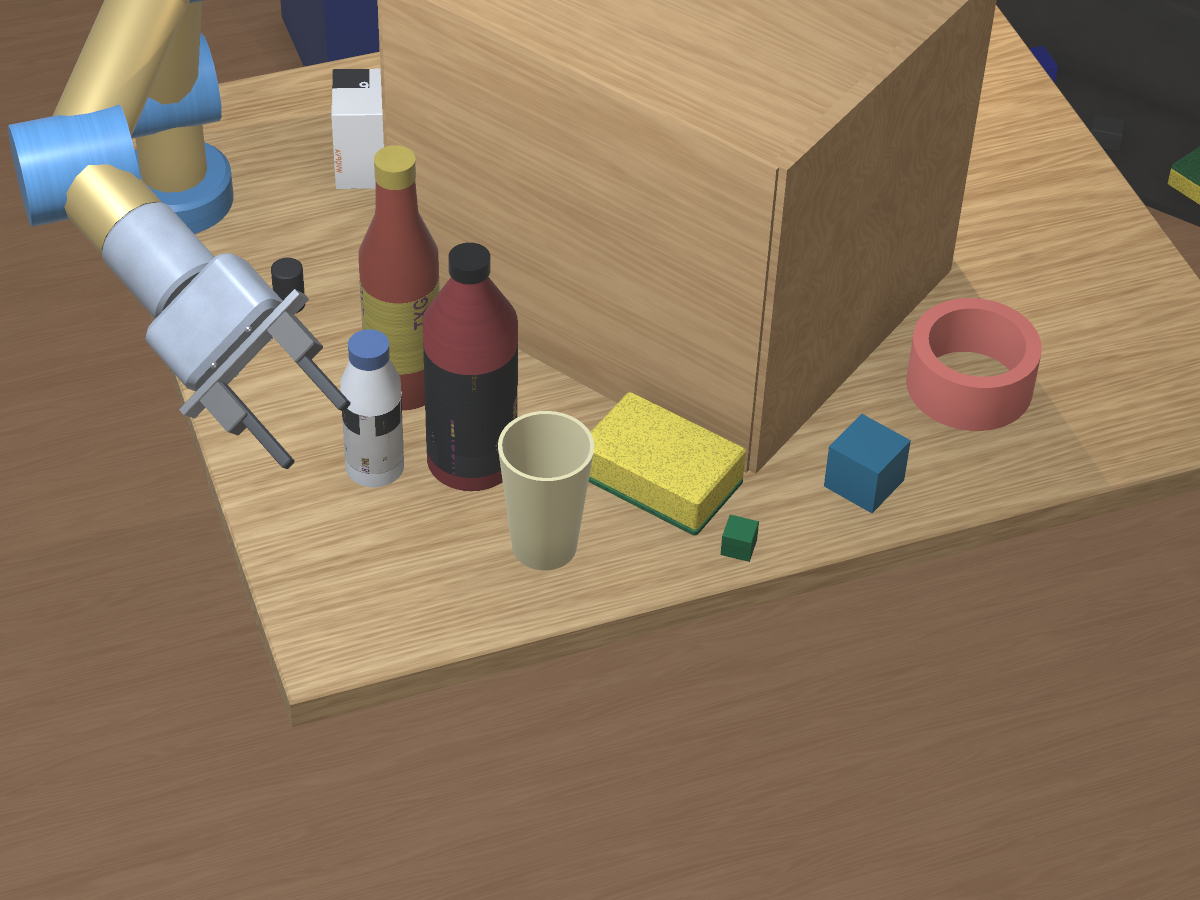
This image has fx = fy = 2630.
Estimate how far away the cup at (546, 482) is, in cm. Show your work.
Physical size ≈ 12.0 cm
Opposite edges: (546, 411), (546, 569)
Size in pixels = 569 − 411 = 158 px
Distance from the camera = focal length × physical size / size in pixels = 2630 × 12.0 / 158 = 199.7 cm
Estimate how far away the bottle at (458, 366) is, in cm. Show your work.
Physical size ≈ 6.8 cm
Opposite edges: (424, 366), (517, 366)
Size in pixels = 517 − 424 = 93 px
Distance from the camera = focal length × physical size / size in pixels = 2630 × 6.8 / 93 = 192.3 cm
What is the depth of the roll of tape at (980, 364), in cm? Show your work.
Physical size ≈ 9.8 cm
Opposite edges: (910, 353), (1036, 374)
Size in pixels = √((1036 − 910)² + (374 − 353)²) = 128 px
Distance from the camera = focal length × physical size / size in pixels = 2630 × 9.8 / 128 = 201.4 cm
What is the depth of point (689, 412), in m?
2.012
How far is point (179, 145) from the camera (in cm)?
213.1
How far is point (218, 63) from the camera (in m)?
3.653
